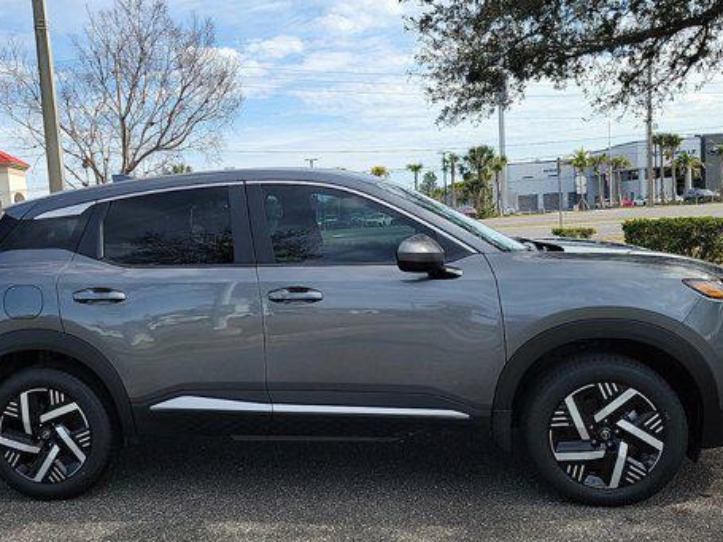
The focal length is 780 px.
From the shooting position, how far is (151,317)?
154 inches

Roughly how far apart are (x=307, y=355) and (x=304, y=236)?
0.62 m

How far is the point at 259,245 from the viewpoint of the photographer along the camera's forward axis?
13.1ft

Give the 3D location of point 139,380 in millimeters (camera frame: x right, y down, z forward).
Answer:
(-1145, 564, 3934)

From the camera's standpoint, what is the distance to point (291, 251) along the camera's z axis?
3.99 metres

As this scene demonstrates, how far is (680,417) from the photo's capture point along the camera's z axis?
147 inches

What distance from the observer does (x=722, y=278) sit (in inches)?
151

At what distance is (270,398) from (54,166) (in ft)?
26.2

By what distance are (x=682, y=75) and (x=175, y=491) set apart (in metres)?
8.35

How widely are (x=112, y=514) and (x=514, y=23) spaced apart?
23.3 feet

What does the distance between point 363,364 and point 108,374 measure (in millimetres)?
1321

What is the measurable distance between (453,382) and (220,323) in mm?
1199

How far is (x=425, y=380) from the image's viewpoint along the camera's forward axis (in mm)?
3783

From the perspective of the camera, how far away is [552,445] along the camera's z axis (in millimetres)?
3796

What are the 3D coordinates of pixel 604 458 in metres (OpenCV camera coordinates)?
(1.19, 0.92, 3.79)

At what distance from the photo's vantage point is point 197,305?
3.90 meters

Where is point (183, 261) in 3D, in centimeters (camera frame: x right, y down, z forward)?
(-93, -5, 404)

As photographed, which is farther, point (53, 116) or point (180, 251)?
point (53, 116)

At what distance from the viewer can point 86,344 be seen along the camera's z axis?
3.95 metres

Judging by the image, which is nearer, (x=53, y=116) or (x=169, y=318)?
(x=169, y=318)

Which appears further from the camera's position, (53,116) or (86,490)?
(53,116)
